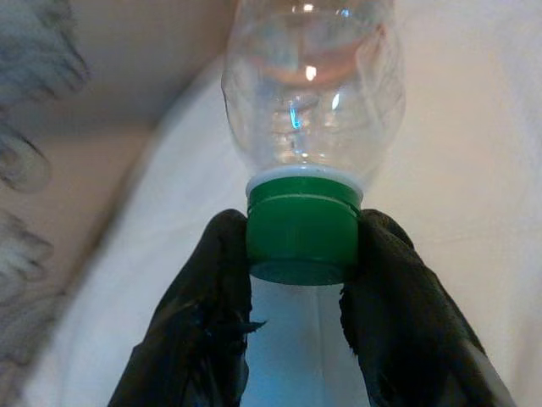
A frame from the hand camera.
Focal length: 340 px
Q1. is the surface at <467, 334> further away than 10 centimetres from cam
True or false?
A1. False.

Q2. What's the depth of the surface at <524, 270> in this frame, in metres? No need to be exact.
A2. About 0.09 metres from the camera.

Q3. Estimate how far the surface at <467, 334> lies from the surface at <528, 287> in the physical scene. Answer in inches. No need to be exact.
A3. Looks like 2 inches.

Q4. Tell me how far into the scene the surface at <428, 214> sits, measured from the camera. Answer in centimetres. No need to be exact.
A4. 10 centimetres from the camera.

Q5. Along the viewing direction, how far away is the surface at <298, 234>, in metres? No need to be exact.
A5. Somewhere near 0.08 metres.

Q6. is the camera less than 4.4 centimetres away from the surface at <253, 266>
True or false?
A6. False.

